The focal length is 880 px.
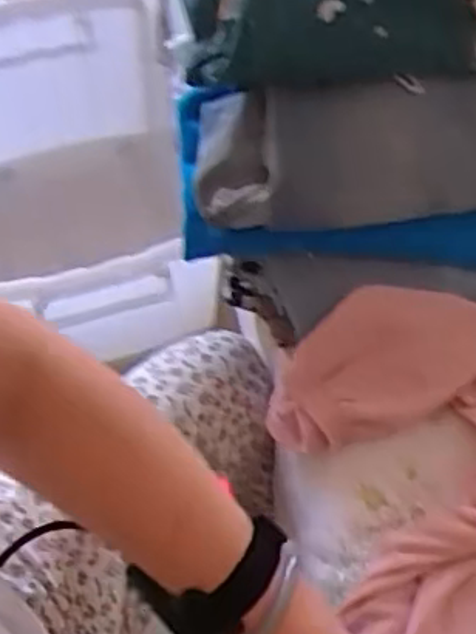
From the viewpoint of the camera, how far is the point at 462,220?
64.8cm

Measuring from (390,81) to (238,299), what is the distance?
207mm

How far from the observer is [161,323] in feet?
3.50

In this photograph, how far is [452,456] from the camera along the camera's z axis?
2.068 ft

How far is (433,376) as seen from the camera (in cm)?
63.7

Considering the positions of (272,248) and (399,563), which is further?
(272,248)

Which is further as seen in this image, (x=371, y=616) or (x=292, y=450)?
(x=292, y=450)

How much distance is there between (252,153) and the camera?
2.037ft

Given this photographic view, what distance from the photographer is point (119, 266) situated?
3.288ft

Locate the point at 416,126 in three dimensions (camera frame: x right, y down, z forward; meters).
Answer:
(0.132, -0.140, 0.652)

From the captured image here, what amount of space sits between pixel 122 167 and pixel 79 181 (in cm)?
7.1

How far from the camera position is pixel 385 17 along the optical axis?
2.015 feet

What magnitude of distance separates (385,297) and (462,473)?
0.14 m

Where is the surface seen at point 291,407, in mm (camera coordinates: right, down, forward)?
(40, 68, 653)

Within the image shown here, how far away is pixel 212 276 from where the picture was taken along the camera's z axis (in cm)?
101.8

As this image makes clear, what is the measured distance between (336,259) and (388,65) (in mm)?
143

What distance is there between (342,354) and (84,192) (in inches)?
30.59

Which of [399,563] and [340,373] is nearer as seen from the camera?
[399,563]

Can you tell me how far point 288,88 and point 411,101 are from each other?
8.9 cm

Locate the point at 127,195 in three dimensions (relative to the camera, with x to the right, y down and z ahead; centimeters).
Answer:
(-16.0, -17.4, 129.2)

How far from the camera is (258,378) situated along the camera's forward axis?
71.3 centimetres
